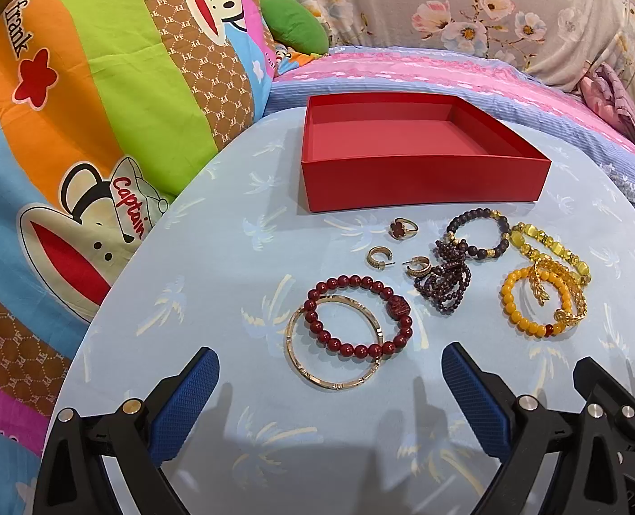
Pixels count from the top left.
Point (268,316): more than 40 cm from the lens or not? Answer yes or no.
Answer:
no
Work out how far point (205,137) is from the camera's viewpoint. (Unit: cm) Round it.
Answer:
35 cm
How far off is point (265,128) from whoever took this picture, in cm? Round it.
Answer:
42 cm
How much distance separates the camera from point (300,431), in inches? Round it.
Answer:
5 in
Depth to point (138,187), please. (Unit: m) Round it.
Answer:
0.29 m
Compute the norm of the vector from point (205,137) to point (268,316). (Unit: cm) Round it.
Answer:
30 cm
